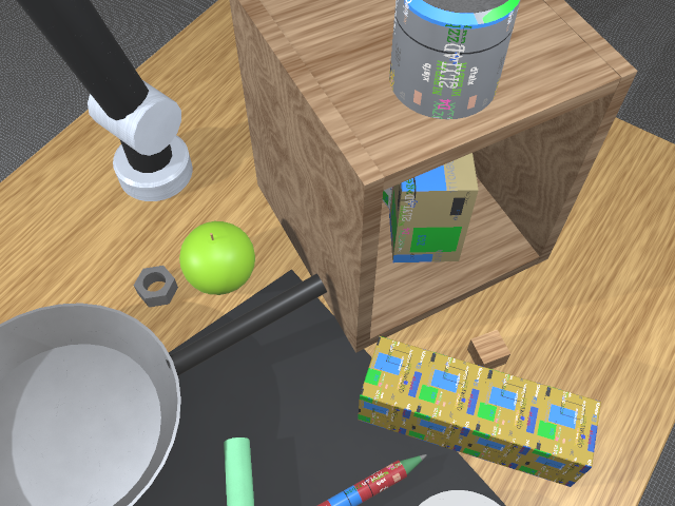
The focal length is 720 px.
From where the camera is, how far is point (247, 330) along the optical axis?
713 mm

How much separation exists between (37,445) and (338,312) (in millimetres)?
323

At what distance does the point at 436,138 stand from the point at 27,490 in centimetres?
50.1

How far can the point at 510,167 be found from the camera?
2.568 feet

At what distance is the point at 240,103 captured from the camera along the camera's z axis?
37.44 inches

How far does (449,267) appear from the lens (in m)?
0.797

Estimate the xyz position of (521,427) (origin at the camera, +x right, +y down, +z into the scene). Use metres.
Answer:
(0.167, 0.158, 0.645)

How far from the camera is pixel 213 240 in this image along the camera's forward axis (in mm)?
747

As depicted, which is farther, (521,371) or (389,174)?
(521,371)

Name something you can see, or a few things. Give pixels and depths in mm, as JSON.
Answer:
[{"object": "nut", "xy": [153, 277], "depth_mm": 798}, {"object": "pan", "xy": [66, 406], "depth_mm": 724}, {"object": "box", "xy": [480, 411], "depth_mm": 653}]

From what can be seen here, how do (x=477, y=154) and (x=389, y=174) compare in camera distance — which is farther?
(x=477, y=154)

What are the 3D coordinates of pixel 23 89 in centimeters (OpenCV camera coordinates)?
(-93.3, -48.8, 214.8)

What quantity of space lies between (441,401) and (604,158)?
0.430 metres

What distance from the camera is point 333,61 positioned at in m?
0.581

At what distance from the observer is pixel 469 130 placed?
542 millimetres

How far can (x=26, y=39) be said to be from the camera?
2.262 m

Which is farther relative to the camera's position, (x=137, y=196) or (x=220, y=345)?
(x=137, y=196)

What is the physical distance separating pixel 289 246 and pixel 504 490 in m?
0.353
